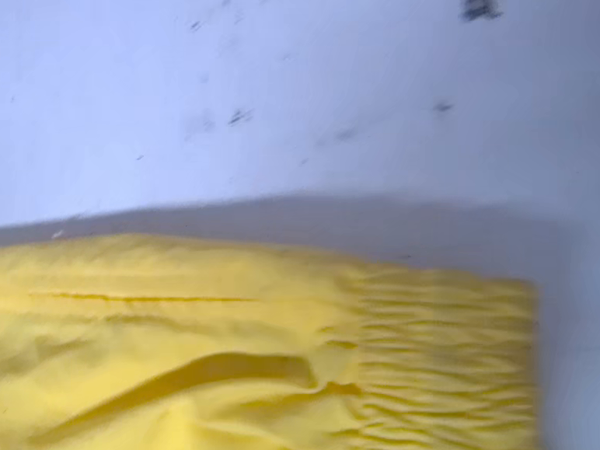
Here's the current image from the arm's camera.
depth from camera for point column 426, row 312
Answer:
17.6 centimeters.
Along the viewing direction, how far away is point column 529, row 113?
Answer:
21.1 centimeters.
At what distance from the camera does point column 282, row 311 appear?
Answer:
19.3 centimeters.
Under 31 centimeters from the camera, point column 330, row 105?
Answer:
Yes.
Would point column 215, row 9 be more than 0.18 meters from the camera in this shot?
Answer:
Yes.
